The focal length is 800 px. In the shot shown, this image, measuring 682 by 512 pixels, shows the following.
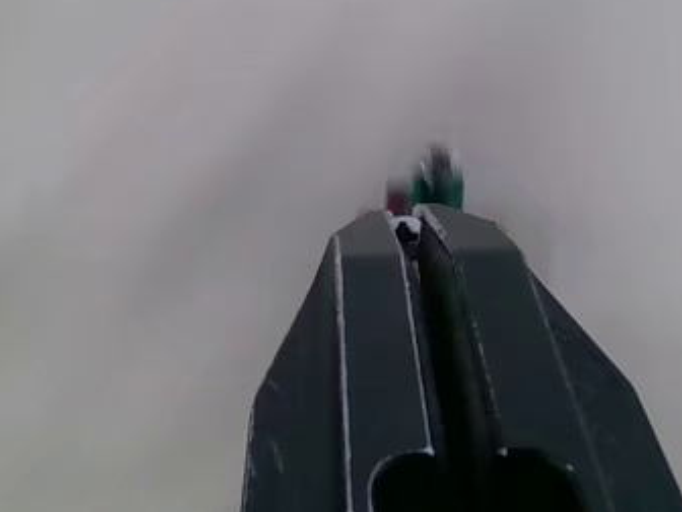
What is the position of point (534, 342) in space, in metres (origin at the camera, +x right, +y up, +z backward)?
(0.016, -0.007, -0.069)

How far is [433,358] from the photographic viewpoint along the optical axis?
0.075 m

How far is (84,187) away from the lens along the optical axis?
149 mm

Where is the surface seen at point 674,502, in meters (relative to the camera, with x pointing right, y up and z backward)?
(0.025, -0.019, -0.061)

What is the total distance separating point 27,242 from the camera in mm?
144

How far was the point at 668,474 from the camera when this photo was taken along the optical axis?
0.207 feet

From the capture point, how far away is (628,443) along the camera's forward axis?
0.209 ft

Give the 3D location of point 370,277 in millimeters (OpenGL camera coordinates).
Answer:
(3, -2, -76)

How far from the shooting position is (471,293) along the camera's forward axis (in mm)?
73

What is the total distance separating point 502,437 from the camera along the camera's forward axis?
0.062 metres

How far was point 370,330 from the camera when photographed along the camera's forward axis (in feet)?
0.231

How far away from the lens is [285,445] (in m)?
0.062

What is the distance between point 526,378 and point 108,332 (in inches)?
3.38
